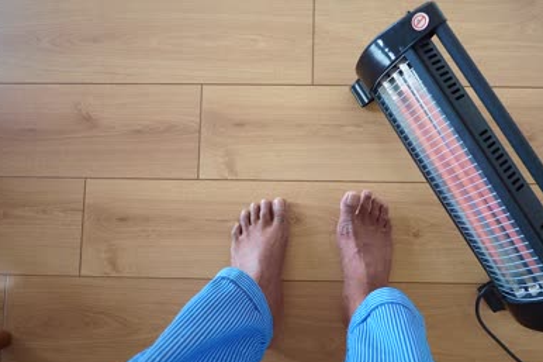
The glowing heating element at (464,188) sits 93.7 centimetres from the camera.
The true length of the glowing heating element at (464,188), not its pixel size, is 46.9 centimetres.
